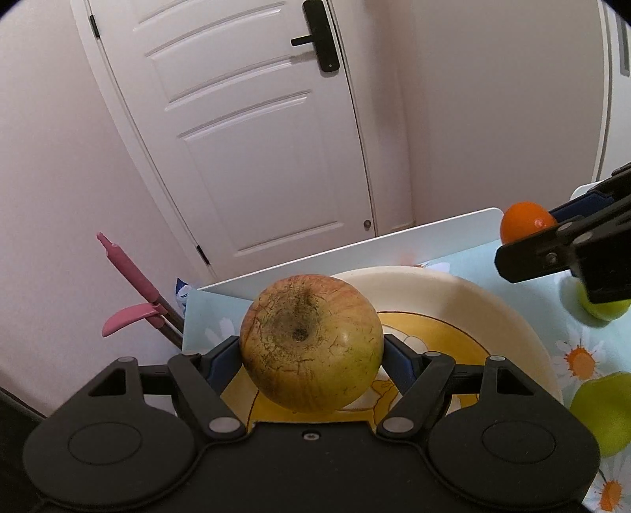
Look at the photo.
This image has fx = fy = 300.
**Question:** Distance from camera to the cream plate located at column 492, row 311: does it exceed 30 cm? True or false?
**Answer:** False.

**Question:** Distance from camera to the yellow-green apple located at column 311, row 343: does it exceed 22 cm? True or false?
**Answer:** False.

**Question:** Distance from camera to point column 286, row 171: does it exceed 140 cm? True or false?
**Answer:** False.

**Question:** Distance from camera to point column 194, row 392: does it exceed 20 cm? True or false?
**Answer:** False.

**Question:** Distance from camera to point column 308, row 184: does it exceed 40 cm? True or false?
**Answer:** True.

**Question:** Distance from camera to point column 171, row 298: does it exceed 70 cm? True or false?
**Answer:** True.

